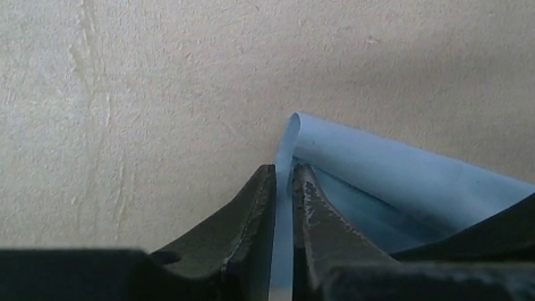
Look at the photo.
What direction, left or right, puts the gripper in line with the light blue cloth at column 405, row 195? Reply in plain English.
Right, I think.
